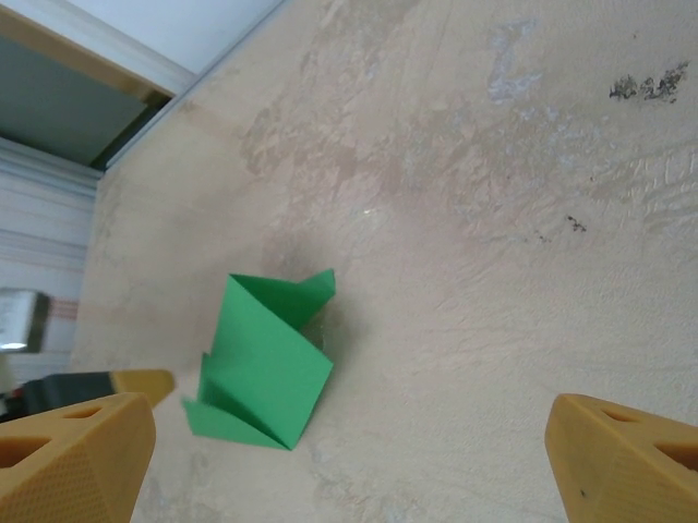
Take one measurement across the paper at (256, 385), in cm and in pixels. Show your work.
Actual size ≈ 13.1 cm
Edge pixels: (236, 441), (294, 283)
Size in pixels = √((294 − 236)² + (441 − 283)²) = 168 px
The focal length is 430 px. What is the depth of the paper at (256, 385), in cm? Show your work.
Distance from the camera = focal length × actual size ÷ size in pixels = 430 × 13.1 ÷ 168 = 33.5 cm
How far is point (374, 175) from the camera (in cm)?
31.9
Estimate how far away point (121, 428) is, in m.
0.084
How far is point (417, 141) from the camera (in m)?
0.299
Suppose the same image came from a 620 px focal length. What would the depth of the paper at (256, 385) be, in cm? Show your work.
Distance from the camera = focal length × actual size ÷ size in pixels = 620 × 13.1 ÷ 168 = 48.3 cm
